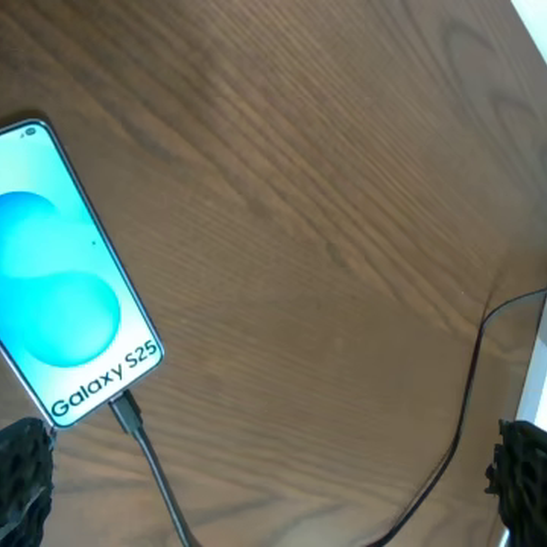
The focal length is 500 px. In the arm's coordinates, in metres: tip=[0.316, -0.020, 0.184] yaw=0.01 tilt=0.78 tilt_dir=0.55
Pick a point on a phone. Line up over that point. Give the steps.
Phone: pixel (32, 274)
Where the gripper would land: (16, 317)
Gap right in the image: about 0.007 m
Gap up in the image: about 0.021 m
Image right, in the arm's axes = (cos(yaw), sin(yaw)) = (cos(0.01), sin(0.01)) = (1.000, 0.010)
Image up, in the arm's axes = (-sin(yaw), cos(yaw)) = (-0.010, 1.000)
Move = gap right * image right + gap up * image up = 0.007 * (1.000, 0.010) + 0.021 * (-0.010, 1.000) = (0.007, 0.021) m
Target = tip + move = (0.316, -0.020) + (0.007, 0.021) = (0.323, 0.001) m
Length of the move = sqrt(0.007^2 + 0.021^2) = 0.022 m
Lined up before the move (within 0.02 m)? 0.022 >= 0.02, so no
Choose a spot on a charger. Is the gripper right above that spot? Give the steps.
Charger: pixel (128, 411)
Where the gripper would land: (16, 317)
Gap right in the image: about 0.058 m
Gap up in the image: about -0.061 m
Image right, in the arm's axes = (cos(yaw), sin(yaw)) = (cos(0.01), sin(0.01)) = (1.000, 0.010)
Image up, in the arm's axes = (-sin(yaw), cos(yaw)) = (-0.010, 1.000)
Move = gap right * image right + gap up * image up = 0.058 * (1.000, 0.010) + (-0.061) * (-0.010, 1.000) = (0.059, -0.060) m
Target = tip + move = (0.316, -0.020) + (0.059, -0.060) = (0.375, -0.080) m
Length of the move = sqrt(0.059^2 + (-0.060)^2) = 0.084 m
Lined up (within 0.02 m)? 0.084 >= 0.02, so no
